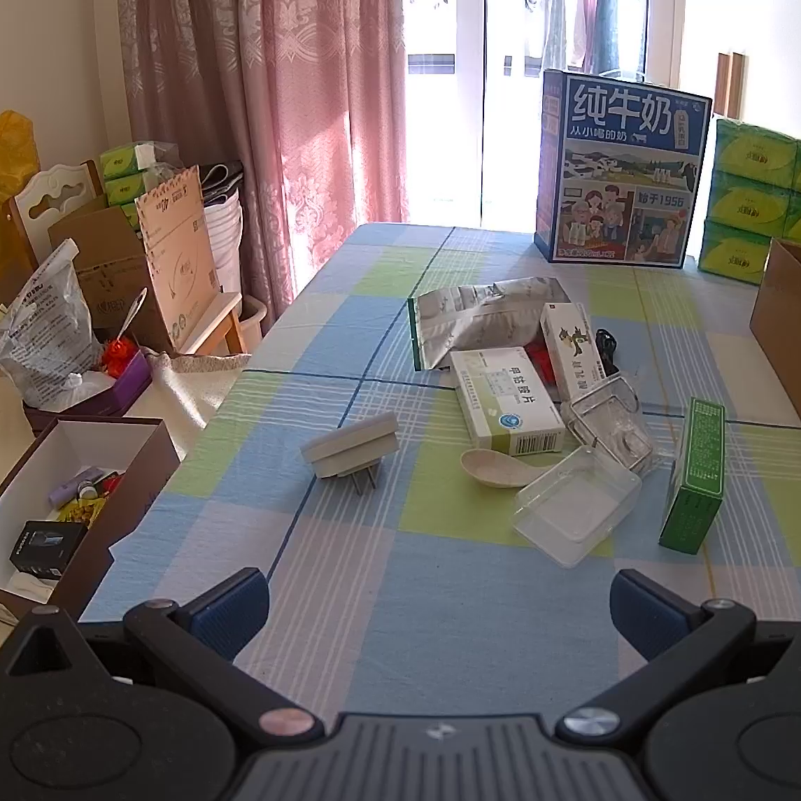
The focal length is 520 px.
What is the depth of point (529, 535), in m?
0.344
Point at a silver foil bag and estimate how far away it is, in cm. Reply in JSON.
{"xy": [485, 315], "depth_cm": 48.8}
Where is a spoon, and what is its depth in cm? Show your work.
Location: (492, 467)
Edges: (460, 460), (534, 480)
Size in pixels = √((534 − 460)² + (480 − 460)²) = 77 px
Real size ≈ 5.9 cm
Depth = focal length × real size / size in pixels = 520 × 5.9 / 77 = 39.8 cm
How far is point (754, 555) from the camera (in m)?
0.326
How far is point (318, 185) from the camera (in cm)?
153.9
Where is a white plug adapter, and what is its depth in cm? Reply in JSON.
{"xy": [352, 446], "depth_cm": 34.7}
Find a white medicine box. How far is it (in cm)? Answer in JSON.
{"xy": [506, 398], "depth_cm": 42.6}
